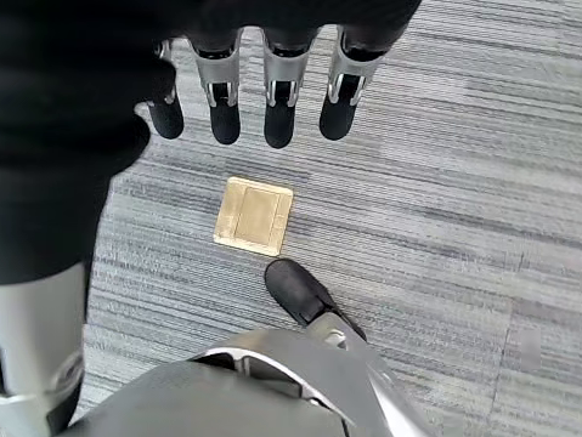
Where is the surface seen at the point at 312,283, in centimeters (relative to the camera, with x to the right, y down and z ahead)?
(3.2, 9.7, 57.2)

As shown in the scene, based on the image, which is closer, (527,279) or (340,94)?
(340,94)

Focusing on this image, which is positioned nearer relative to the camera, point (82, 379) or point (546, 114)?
point (82, 379)

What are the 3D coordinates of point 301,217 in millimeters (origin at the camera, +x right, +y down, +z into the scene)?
(16, -1, 597)

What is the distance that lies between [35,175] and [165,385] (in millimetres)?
81

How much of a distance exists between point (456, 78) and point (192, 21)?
0.639m

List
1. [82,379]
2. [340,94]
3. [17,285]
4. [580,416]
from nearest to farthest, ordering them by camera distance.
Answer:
1. [17,285]
2. [82,379]
3. [340,94]
4. [580,416]

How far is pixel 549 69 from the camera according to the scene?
623 mm

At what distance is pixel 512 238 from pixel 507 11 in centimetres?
34.7

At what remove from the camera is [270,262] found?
0.588 m

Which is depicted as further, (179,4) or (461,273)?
(461,273)

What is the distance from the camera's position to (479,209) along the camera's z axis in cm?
59.7

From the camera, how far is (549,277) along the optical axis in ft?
1.921

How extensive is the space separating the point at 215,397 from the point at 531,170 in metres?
0.633

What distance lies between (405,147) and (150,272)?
17.27 inches

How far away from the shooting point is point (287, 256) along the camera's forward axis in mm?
592

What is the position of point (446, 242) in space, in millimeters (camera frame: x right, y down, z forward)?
(225, 36, 590)

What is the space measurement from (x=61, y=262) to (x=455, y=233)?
1.964 feet

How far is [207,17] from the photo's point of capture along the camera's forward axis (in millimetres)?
75

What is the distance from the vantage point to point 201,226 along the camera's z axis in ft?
1.940

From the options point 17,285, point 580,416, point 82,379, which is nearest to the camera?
point 17,285

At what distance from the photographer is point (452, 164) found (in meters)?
0.605

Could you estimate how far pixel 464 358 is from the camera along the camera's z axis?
1.877ft
